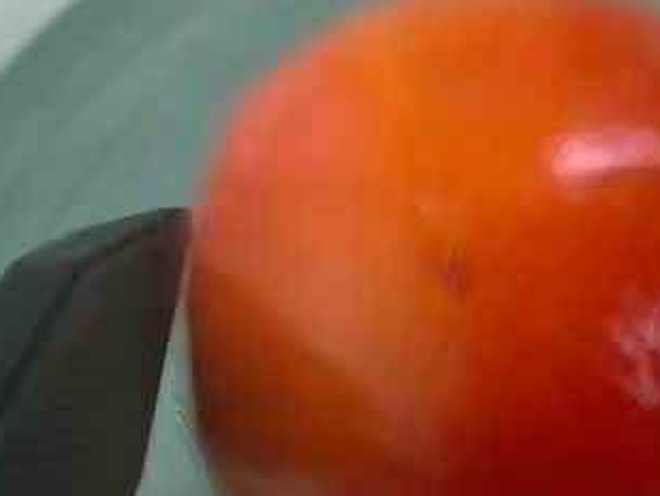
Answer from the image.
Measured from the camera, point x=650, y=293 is 7.2 centimetres away.
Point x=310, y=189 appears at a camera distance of 8.2 centimetres.
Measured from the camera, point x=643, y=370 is 7.1 centimetres away.
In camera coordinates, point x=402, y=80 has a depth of 8.3 centimetres.
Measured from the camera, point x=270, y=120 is 9.1 centimetres away.
